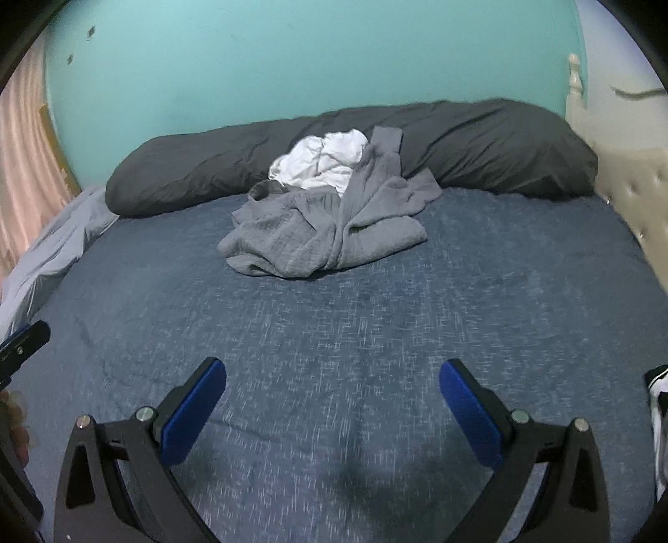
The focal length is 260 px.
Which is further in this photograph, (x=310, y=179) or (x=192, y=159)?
(x=192, y=159)

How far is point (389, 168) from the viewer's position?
0.565 metres

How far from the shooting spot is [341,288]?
1.316ft

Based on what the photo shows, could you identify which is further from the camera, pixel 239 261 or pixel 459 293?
pixel 239 261

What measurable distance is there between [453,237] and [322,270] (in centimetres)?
26.6

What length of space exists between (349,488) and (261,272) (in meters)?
0.360

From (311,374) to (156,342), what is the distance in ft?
0.902

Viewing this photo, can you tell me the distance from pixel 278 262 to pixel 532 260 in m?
0.478

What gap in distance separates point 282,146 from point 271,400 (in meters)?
0.608

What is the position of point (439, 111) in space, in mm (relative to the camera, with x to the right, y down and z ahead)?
(301, -498, 555)

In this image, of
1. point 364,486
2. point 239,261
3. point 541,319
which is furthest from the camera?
point 239,261

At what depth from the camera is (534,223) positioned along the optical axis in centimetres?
46.1

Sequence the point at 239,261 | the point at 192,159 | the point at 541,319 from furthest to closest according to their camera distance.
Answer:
the point at 192,159 > the point at 239,261 > the point at 541,319

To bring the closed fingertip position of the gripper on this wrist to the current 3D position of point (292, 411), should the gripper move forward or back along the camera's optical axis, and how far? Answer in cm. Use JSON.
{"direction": "forward", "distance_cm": 14.1}

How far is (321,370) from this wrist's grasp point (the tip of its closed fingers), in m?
0.190

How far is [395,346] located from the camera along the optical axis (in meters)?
0.318

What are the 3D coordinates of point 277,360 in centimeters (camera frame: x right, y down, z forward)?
(-7.3, 9.6, 32.0)

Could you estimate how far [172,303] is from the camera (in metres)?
0.411

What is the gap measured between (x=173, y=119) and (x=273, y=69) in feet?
1.585

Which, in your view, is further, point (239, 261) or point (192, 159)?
point (192, 159)

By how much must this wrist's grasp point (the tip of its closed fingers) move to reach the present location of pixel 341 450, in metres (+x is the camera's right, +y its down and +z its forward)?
(0.008, 0.138, 0.103)

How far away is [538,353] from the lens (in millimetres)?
267

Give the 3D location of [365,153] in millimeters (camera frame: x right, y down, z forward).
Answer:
(76, -315, 543)

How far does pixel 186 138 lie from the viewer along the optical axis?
2.320ft

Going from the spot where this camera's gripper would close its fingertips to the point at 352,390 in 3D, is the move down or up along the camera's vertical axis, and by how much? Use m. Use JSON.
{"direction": "down", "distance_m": 0.085}

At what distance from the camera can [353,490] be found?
19.9 cm

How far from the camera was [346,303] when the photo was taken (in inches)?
14.94
